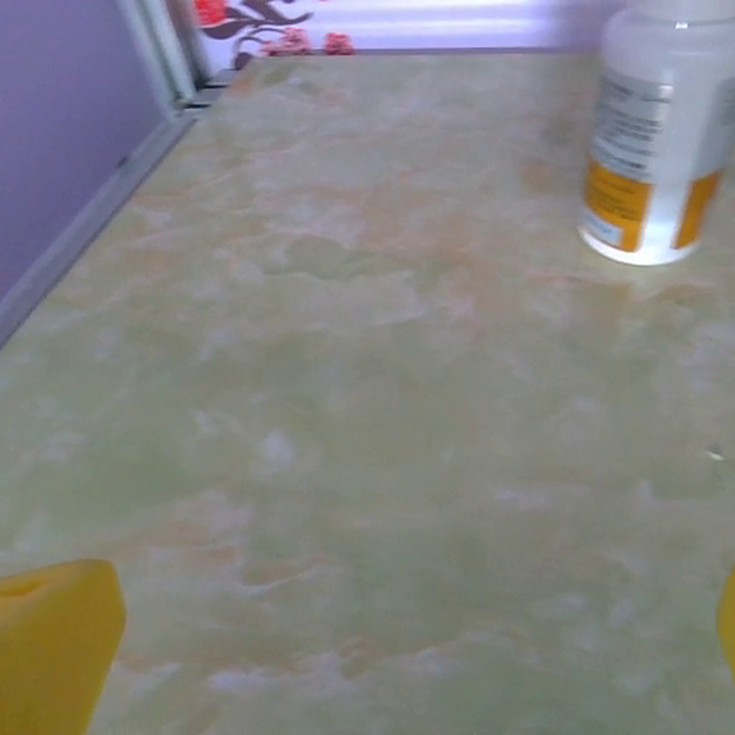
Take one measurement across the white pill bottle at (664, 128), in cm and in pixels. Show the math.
Physical size ≈ 4.6 cm
Edges: (595, 120), (733, 137)
Size in the image = √((733 - 595)² + (137 - 120)²) = 139 px
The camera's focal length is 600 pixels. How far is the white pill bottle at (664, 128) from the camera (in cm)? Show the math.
Distance from the camera = focal length × physical size / size in the image = 600 × 4.6 / 139 = 19.9 cm
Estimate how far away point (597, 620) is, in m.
0.155
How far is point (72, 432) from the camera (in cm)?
21.2
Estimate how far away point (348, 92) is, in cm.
37.1
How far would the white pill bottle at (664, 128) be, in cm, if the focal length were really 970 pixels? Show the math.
Distance from the camera = focal length × physical size / size in the image = 970 × 4.6 / 139 = 32.1 cm
